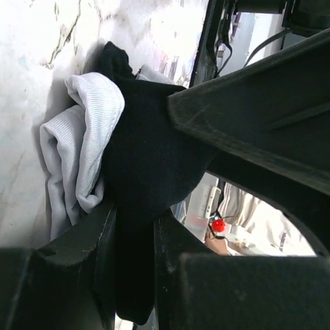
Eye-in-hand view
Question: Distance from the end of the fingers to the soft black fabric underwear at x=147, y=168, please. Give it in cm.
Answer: Roughly 3.9 centimeters.

